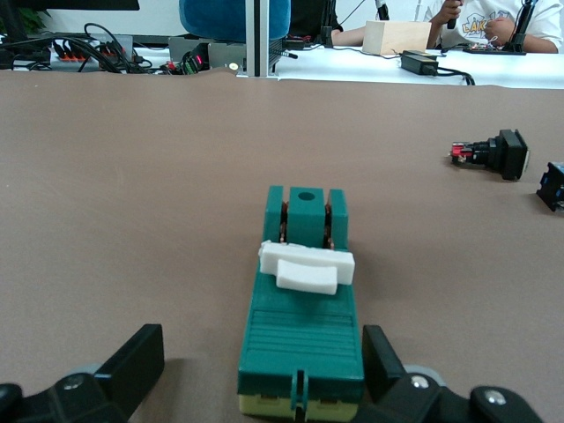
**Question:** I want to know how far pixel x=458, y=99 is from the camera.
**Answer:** 564 millimeters.

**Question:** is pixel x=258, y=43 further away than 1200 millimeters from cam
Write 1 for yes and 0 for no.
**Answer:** 0

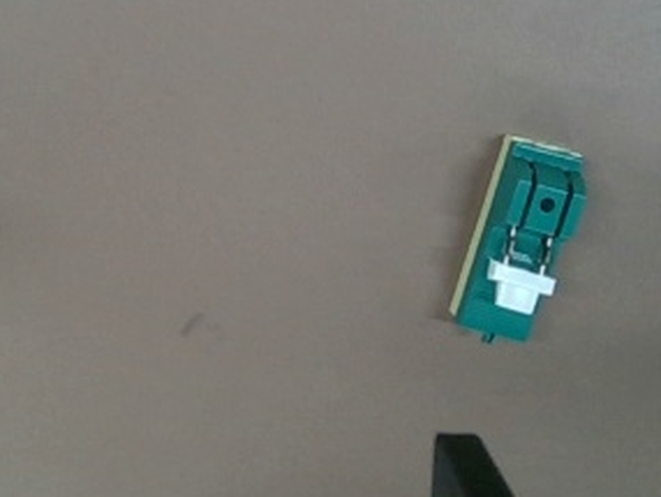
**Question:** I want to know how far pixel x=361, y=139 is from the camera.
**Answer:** 566 millimeters.

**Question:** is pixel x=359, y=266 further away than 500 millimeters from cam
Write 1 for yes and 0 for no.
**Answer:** 1

